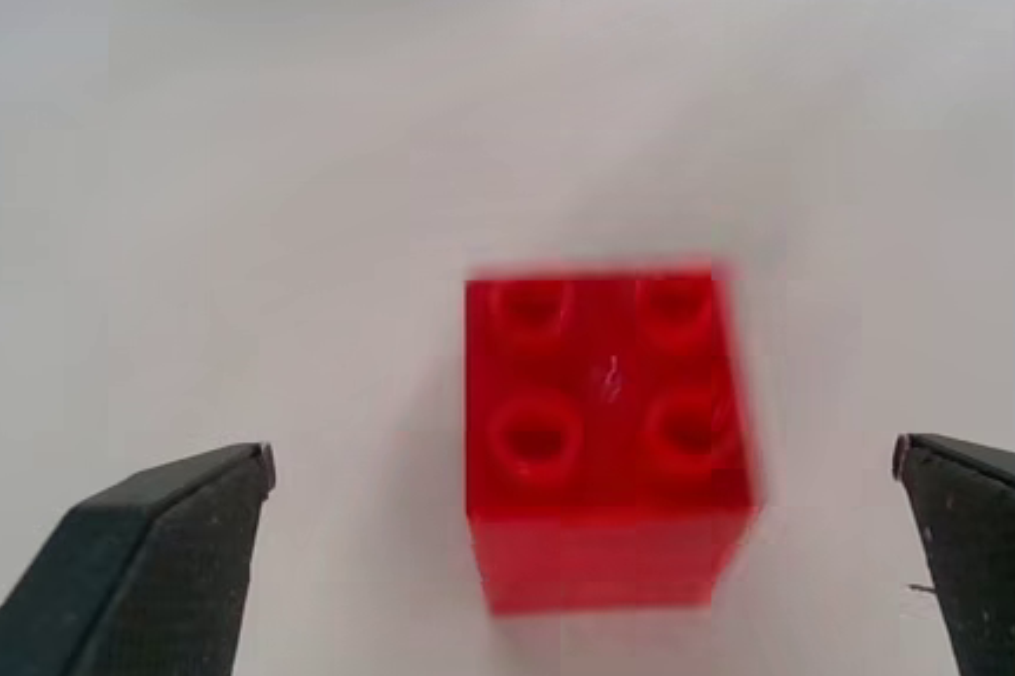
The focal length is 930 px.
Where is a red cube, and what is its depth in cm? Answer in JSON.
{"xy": [611, 453], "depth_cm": 10.9}
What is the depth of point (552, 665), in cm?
13.2
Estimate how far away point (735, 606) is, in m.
0.13
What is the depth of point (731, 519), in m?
0.11
